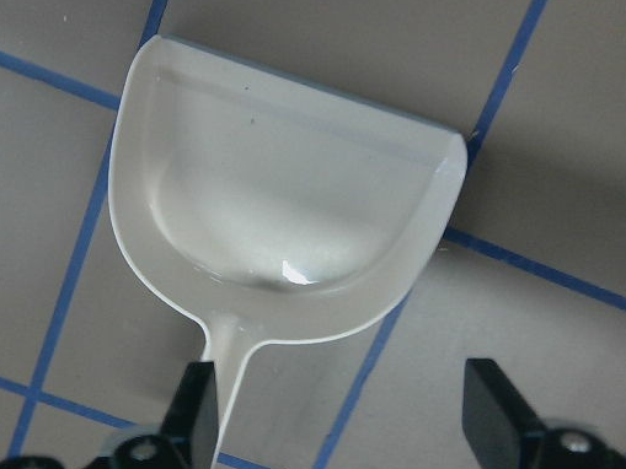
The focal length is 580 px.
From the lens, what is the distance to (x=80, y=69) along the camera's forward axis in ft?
1.288

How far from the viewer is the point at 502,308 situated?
444 mm

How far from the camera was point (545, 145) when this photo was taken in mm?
415

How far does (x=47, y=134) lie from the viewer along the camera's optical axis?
404mm

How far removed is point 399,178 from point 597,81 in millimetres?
153

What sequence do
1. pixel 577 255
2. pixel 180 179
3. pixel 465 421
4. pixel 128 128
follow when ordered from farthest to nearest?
pixel 577 255 > pixel 180 179 > pixel 128 128 > pixel 465 421

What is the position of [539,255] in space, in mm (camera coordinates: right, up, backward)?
(169, -16, -434)

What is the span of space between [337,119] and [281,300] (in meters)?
0.141

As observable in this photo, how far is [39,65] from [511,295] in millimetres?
379

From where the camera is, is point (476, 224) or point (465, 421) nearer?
point (465, 421)

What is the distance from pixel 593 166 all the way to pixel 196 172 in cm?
28.5

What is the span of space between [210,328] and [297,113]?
158 millimetres

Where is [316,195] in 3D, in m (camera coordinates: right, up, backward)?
(0.003, 0.028, -0.413)

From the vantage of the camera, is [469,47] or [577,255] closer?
[469,47]

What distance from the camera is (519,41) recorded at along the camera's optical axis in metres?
0.397

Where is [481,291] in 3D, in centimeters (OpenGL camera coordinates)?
(12.8, -4.4, -44.0)

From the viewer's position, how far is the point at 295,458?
1.539ft

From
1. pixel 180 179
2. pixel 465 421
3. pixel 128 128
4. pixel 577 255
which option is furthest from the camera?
pixel 577 255

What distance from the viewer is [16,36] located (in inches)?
15.20

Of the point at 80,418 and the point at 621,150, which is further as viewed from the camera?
the point at 80,418

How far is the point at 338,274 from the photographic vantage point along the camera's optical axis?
429mm

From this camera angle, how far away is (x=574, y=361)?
45.5 cm

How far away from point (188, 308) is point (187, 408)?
10.06 inches
